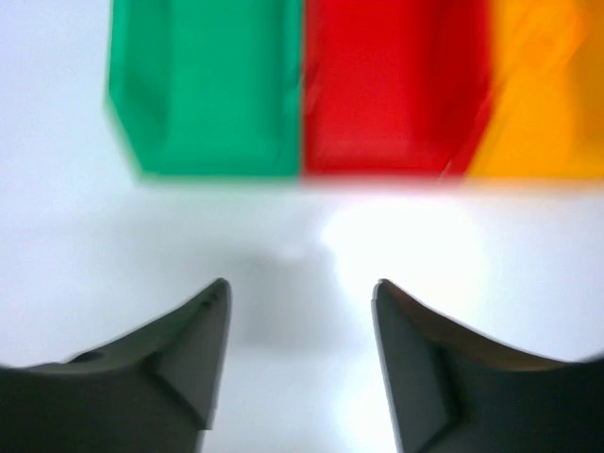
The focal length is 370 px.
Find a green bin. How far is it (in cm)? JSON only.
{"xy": [209, 94], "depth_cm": 29.9}
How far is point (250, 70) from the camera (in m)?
0.300
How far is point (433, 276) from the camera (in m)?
0.298
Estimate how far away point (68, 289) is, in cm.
30.1
